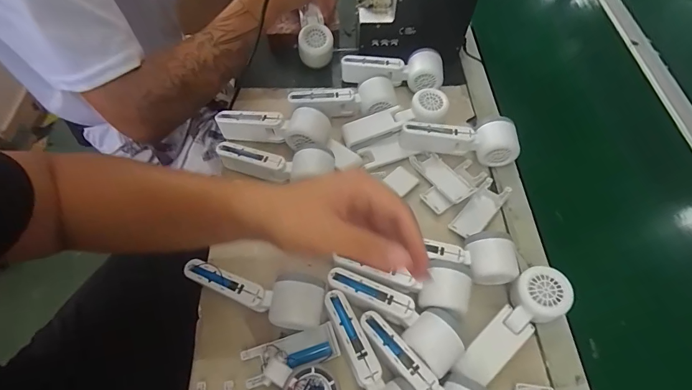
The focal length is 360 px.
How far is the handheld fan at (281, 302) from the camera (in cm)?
42.1
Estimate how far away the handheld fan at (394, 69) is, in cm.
61.8
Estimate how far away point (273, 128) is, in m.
0.512
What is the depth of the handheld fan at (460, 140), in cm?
54.4
